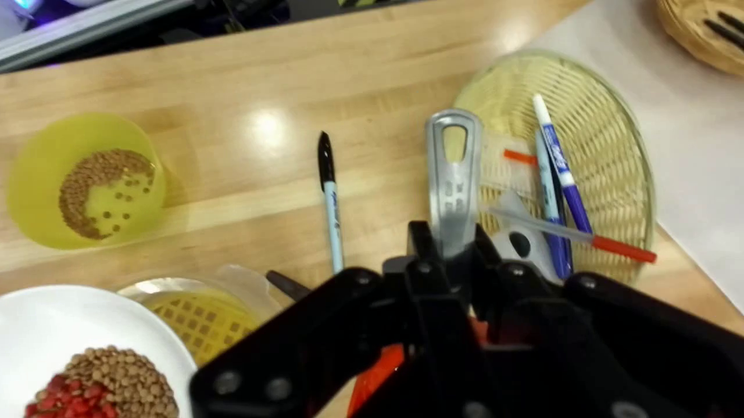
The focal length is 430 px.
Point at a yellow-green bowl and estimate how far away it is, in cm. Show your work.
Pixel: (131, 200)
Endpoints: (79, 114), (94, 246)
Span in the image = √((94 - 79)² + (246 - 114)²) = 133 px
Real span ≈ 11.1 cm
Depth = focal length × real span / span in the image = 430 × 11.1 / 133 = 35.9 cm
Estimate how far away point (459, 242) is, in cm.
14.8
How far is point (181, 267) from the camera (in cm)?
36.8
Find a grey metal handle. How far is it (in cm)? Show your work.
Pixel: (454, 186)
Endpoints: (454, 109), (454, 257)
Span in the image = 257 - 109 = 148 px
Real span ≈ 5.2 cm
Depth = focal length × real span / span in the image = 430 × 5.2 / 148 = 15.1 cm
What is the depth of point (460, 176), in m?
0.149
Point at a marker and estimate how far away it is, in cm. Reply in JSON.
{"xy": [331, 204], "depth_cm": 37.5}
